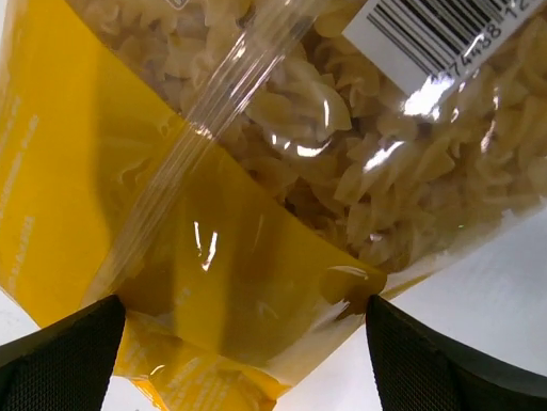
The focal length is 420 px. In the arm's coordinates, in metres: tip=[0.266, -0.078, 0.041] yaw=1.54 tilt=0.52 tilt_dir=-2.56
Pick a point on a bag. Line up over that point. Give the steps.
Bag: at (148, 205)
Going straight down, the gripper lands at: (242, 301)
Error right in the image ≈ -0.022 m
Error up in the image ≈ 0.039 m
Image right, in the arm's axes = (cos(yaw), sin(yaw)) = (cos(1.54), sin(1.54)) = (0.031, 1.000)
Image up, in the arm's axes = (-sin(yaw), cos(yaw)) = (-1.000, 0.031)
Move = error right × image right + error up × image up = -0.022 × (0.031, 1.000) + 0.039 × (-1.000, 0.031) = (-0.040, -0.021) m
New position = tip + move = (0.266, -0.078) + (-0.040, -0.021) = (0.226, -0.099) m
Distance to move = √((-0.040)² + (-0.021)²) = 0.045 m
Lined up to begin with (within 0.02 m)? 0.045 ≥ 0.02, so no
